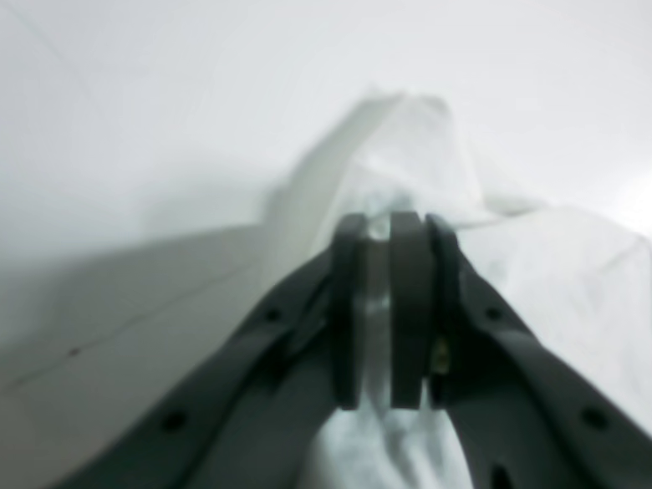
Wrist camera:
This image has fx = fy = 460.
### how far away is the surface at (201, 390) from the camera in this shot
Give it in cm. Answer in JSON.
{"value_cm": 7.0}

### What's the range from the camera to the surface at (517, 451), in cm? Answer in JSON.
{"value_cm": 6.7}

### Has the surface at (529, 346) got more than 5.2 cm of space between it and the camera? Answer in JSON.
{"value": true}

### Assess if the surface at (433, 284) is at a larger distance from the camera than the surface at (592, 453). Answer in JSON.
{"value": true}

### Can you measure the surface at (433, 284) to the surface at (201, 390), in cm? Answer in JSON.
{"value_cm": 4.9}

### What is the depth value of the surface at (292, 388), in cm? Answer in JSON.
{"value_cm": 8.4}

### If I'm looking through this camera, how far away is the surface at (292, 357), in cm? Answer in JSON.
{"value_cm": 8.1}

